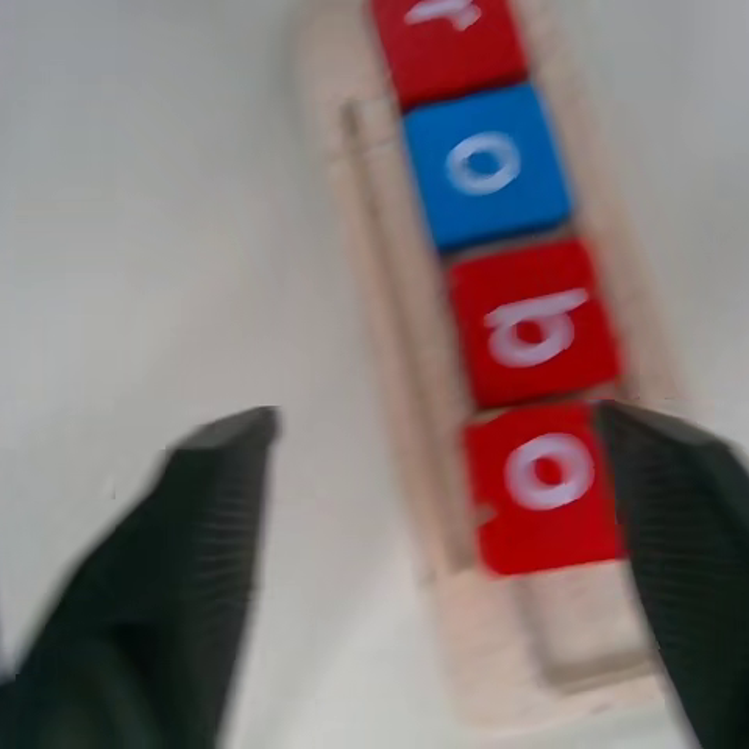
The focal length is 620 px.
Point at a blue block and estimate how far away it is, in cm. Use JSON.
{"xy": [486, 164], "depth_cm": 12.6}
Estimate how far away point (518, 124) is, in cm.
12.7
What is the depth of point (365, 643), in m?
0.12
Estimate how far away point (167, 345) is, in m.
0.15
